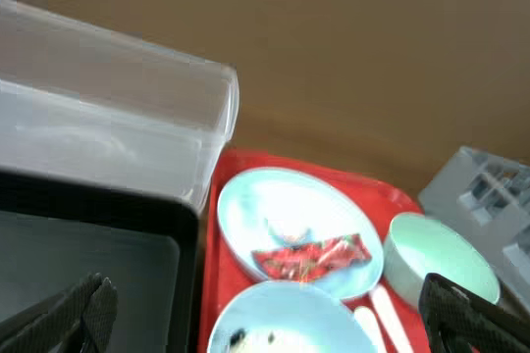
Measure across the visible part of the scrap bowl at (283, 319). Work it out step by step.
Real size ≈ 10.2 cm
Edges: (219, 317), (353, 317)
Size in the image = 353 − 219 = 134 px
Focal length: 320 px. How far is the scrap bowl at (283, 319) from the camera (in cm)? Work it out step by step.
Distance from the camera = focal length × real size / size in the image = 320 × 10.2 / 134 = 24.4 cm
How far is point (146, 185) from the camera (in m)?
0.33
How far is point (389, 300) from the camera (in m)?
0.31
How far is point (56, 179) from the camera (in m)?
0.26
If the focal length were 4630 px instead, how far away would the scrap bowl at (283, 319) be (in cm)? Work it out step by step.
Distance from the camera = focal length × real size / size in the image = 4630 × 10.2 / 134 = 352.4 cm
